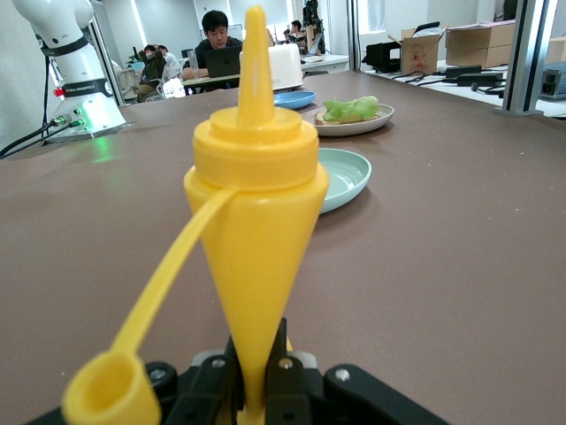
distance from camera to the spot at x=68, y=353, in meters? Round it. 0.24
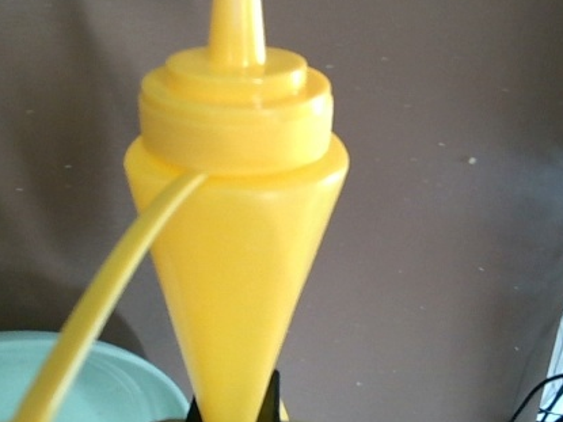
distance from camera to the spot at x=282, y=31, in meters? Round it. 0.22
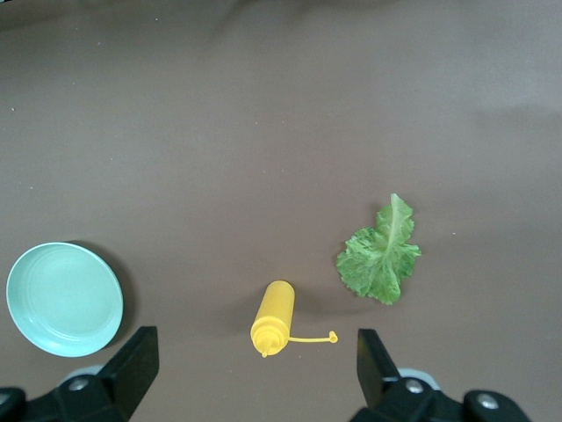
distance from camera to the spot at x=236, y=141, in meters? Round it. 0.52
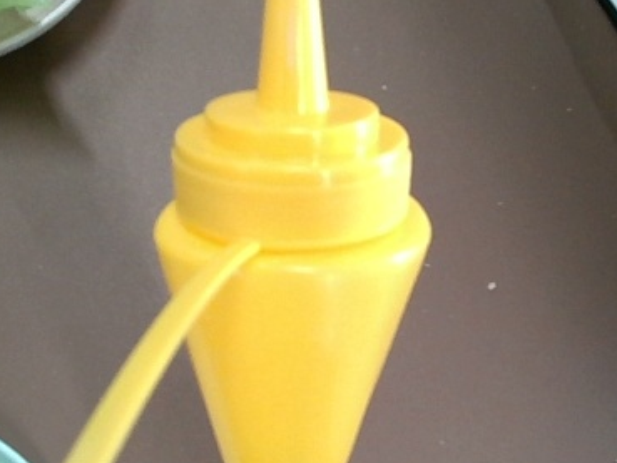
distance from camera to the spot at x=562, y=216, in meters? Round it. 0.34
